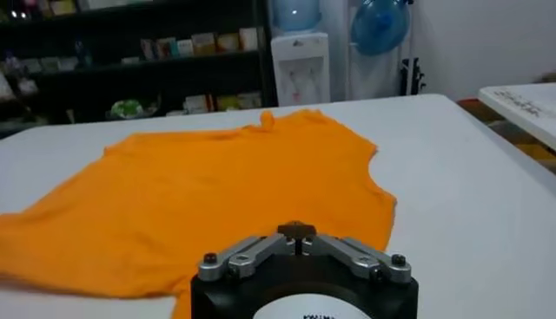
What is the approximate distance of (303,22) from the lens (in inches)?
59.46

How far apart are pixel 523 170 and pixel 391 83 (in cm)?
163.8

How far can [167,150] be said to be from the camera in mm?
579

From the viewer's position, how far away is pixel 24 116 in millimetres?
2109

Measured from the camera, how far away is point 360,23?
4.609ft

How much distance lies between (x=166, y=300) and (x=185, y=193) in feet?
0.601

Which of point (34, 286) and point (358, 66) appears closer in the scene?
point (34, 286)

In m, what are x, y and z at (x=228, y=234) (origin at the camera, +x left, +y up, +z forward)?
(0.060, -0.085, 0.327)

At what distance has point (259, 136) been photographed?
22.60 inches

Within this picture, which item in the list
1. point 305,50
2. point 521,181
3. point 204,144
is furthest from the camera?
point 305,50

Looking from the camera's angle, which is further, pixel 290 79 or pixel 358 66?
pixel 358 66

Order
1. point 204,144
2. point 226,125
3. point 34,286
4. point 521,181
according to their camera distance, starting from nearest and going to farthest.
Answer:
point 34,286, point 521,181, point 204,144, point 226,125

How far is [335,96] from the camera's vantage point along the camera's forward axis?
1.946 m

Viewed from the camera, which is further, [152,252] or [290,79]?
[290,79]

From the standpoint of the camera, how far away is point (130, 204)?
1.354 feet

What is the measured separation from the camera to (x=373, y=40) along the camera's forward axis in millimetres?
1385

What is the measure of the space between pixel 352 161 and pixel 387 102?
30.2 centimetres

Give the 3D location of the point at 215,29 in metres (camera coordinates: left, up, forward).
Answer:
(0.430, 0.850, 1.838)

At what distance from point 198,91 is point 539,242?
2002 millimetres

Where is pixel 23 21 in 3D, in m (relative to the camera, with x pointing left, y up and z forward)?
(1.544, 0.838, 1.701)

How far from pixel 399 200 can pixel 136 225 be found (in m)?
0.336

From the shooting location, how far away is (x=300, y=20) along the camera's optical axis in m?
1.505

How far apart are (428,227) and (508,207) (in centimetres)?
9.9
